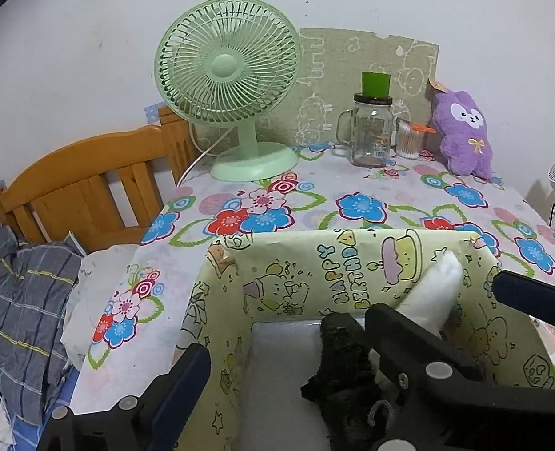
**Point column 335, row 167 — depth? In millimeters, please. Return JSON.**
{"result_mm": 516}

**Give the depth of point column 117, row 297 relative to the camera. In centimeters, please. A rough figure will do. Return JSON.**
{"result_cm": 28}

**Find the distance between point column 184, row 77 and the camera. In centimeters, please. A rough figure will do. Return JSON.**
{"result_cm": 35}

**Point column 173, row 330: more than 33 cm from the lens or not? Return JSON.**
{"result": false}

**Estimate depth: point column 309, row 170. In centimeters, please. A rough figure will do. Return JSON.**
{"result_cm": 51}

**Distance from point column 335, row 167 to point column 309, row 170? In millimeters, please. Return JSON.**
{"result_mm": 53}

